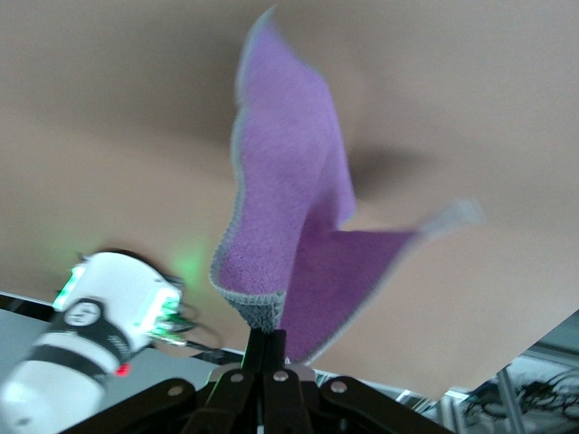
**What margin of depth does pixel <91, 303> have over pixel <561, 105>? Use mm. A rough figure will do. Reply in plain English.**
The extra depth of pixel <91, 303> over pixel <561, 105> is 187 mm.

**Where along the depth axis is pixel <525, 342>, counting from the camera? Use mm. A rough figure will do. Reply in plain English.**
In camera coordinates, pixel <525, 342> has a depth of 556 mm.

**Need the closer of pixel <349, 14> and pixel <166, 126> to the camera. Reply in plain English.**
In this photo, of pixel <349, 14> and pixel <166, 126>, the one closer to the camera is pixel <349, 14>.

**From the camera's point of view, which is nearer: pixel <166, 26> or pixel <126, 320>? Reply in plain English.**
Of pixel <166, 26> and pixel <126, 320>, nearest the camera position is pixel <166, 26>.

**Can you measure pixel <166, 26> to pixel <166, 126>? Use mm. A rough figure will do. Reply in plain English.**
From pixel <166, 26> to pixel <166, 126> it is 110 mm.

